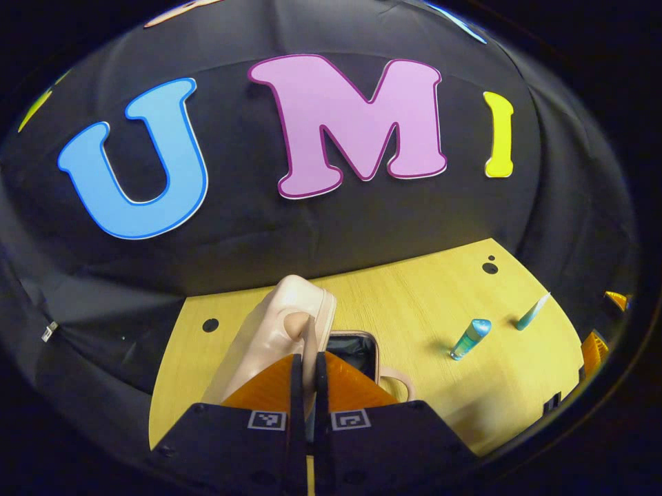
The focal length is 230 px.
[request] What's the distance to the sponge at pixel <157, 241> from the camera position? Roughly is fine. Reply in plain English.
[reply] I can't find the sponge in this picture.
[request] At which pixel can you see a teal bottle, and how far away, in cm?
[reply] <470, 339>, 31 cm
